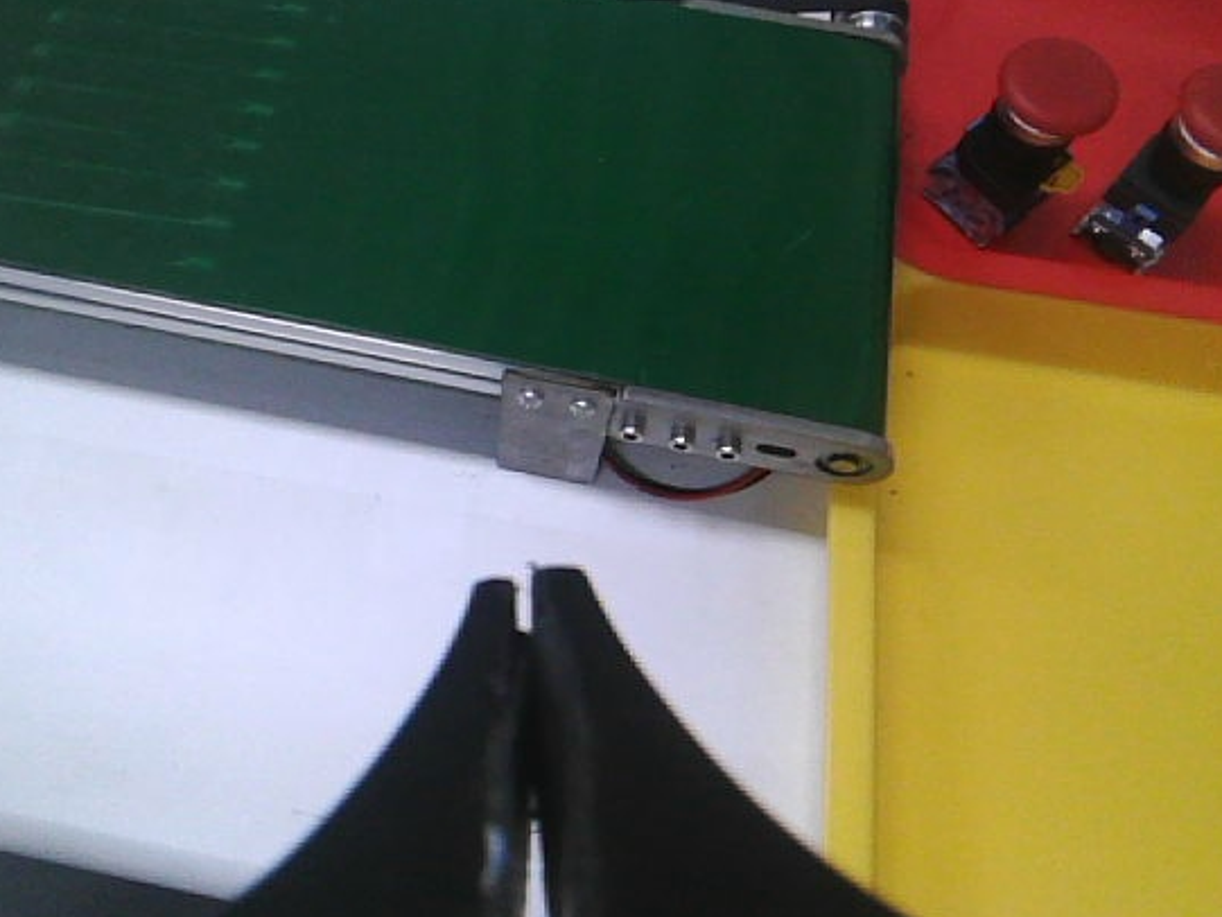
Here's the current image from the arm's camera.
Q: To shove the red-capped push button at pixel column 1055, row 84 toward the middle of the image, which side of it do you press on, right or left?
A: Right.
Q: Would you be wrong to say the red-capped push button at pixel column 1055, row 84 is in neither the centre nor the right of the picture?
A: Yes.
